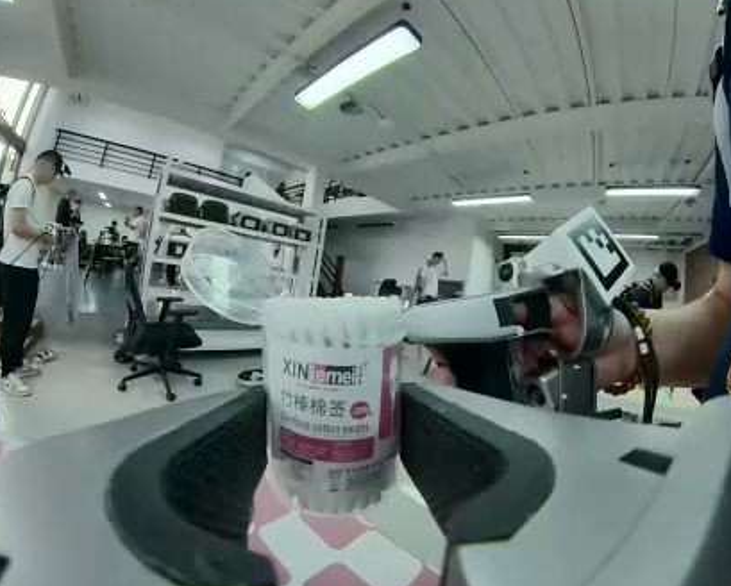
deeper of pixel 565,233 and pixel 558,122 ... Pixel 558,122
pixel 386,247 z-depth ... 6.4 m
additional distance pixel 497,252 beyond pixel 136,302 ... 5.1 m
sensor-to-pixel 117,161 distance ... 5.0 m
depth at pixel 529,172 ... 3.4 m
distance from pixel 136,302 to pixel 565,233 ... 2.2 m
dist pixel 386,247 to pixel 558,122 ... 4.6 m
